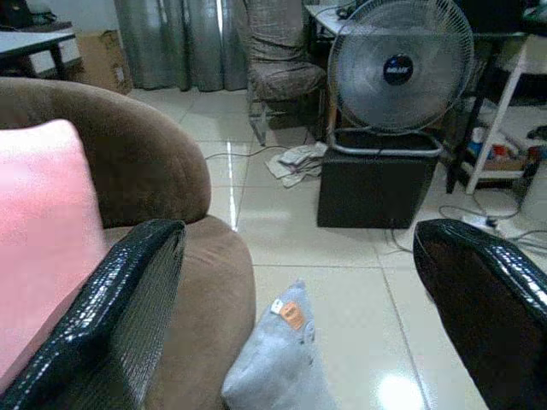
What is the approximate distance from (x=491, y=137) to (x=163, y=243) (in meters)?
1.68

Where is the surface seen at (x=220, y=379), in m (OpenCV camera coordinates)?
(-0.083, 0.290, 0.570)

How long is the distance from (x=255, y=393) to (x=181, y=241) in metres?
0.52

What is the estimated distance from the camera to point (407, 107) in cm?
118.2

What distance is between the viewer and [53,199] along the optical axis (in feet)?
1.08

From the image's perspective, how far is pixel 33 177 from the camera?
0.33 meters

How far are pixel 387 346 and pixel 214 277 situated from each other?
1.872 feet

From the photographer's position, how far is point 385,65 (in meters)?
1.12

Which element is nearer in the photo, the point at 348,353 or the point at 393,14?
the point at 348,353

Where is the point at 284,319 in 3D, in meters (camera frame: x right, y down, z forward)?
(0.022, 0.213, 0.631)

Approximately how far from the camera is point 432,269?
9.4 cm

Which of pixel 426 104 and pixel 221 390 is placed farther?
pixel 426 104

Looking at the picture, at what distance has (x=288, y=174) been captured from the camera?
5.593 ft

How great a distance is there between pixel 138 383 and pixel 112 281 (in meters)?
0.02

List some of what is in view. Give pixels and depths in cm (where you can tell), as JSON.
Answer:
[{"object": "orange tag", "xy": [292, 314], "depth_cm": 64.4}, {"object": "curtains", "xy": [171, 43]}]

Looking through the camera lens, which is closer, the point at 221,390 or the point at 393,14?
the point at 221,390

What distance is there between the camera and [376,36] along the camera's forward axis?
3.688 feet

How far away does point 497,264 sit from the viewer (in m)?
0.07
